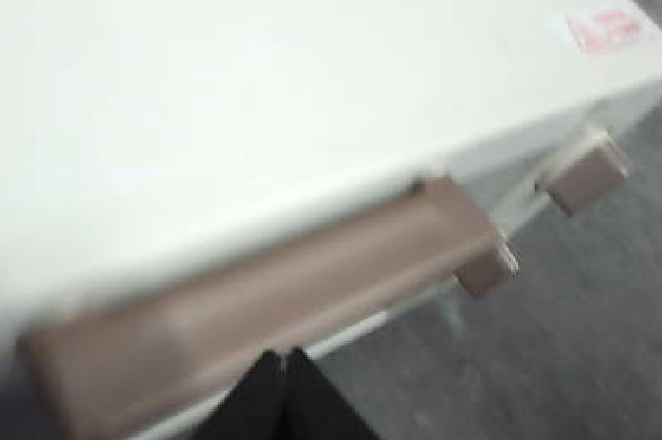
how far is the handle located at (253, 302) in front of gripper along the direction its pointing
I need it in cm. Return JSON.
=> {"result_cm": 5.5}
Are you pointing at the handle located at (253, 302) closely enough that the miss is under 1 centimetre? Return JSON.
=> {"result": false}
